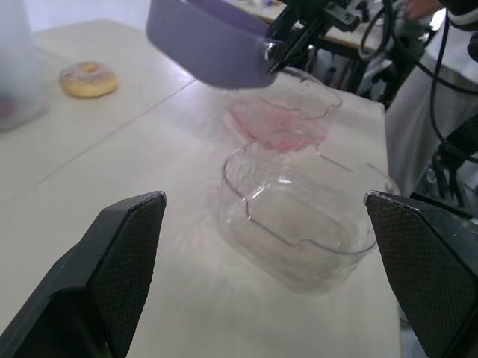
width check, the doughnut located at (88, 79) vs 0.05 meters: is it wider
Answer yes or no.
Yes
